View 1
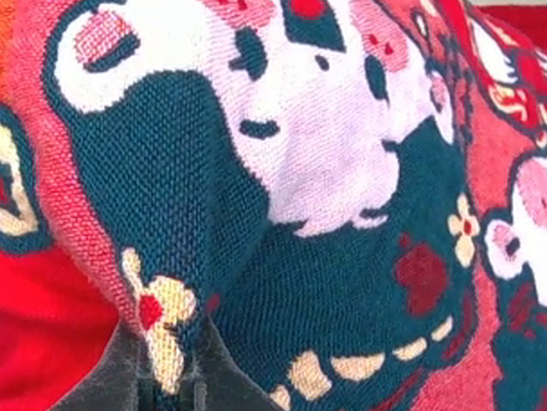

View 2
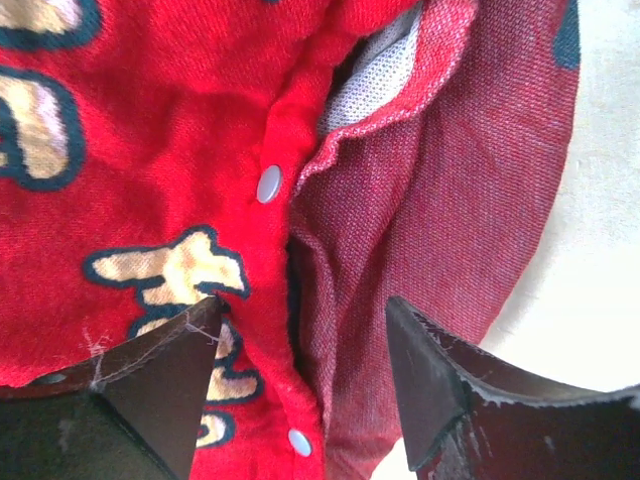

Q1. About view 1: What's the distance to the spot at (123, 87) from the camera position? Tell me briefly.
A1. 13.3 cm or so.

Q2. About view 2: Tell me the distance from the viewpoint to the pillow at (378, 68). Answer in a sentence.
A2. I'd say 12.3 cm.

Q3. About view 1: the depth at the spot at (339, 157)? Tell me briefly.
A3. About 15.9 cm.

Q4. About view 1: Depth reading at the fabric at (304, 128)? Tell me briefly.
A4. 15.1 cm, roughly.

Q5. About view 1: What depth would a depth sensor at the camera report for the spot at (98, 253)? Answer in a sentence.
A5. It's 12.3 cm away.

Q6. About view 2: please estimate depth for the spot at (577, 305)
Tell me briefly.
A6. Maybe 25.1 cm.

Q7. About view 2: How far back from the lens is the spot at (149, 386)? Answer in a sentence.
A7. The spot at (149, 386) sits about 8.6 cm away.

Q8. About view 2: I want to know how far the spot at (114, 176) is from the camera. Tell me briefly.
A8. Estimated at 12.2 cm.

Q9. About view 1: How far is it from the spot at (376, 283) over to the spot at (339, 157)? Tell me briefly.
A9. 3.0 cm or so.

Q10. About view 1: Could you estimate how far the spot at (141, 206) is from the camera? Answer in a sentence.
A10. It's about 12.3 cm away.

